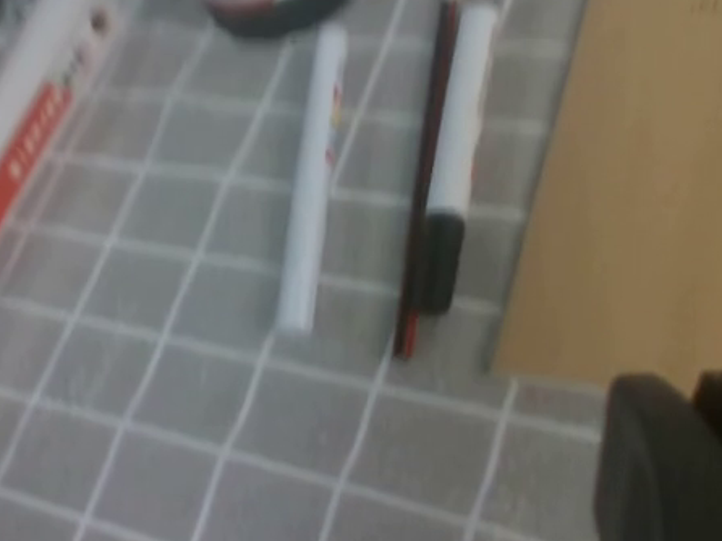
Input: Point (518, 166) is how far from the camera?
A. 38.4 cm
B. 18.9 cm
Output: A
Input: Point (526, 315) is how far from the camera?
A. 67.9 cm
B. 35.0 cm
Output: B
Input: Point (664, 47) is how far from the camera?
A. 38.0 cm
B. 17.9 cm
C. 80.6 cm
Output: A
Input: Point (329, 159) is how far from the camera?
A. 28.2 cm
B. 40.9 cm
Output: B
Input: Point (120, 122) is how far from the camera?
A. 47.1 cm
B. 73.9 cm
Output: A
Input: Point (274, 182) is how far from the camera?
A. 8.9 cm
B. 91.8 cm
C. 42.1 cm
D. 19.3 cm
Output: C
